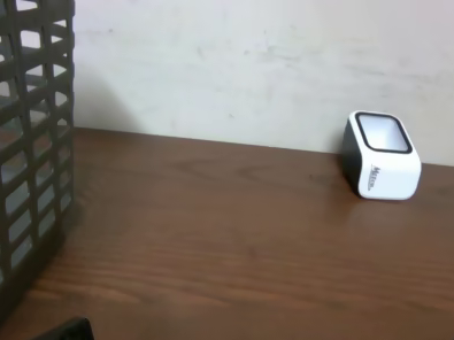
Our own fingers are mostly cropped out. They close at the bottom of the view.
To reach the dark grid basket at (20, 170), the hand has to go left.
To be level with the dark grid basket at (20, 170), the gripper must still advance 0.152 metres.
